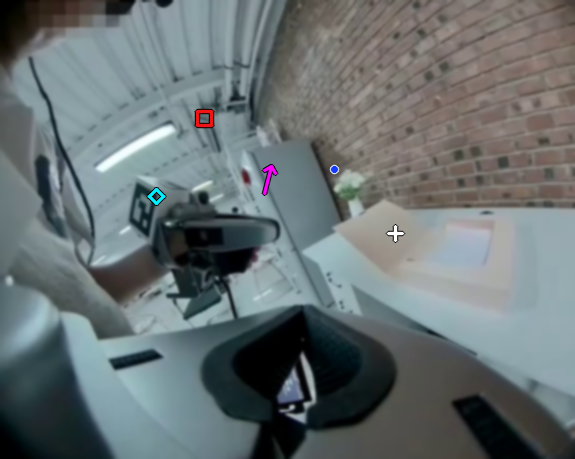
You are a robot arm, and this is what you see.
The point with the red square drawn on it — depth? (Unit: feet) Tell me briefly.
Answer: Looks like 6.7 feet.
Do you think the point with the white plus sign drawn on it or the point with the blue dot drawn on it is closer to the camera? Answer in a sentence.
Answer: Closer: the point with the white plus sign drawn on it
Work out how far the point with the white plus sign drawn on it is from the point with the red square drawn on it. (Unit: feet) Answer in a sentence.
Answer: I get 9.4 feet.
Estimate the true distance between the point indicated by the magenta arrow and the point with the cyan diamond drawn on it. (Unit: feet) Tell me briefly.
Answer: Best guess: 3.7 feet.
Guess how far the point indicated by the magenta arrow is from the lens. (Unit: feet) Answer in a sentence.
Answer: The point indicated by the magenta arrow sits about 3.9 feet away.
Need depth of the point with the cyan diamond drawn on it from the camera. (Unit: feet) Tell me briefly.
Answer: Close to 0.5 feet.
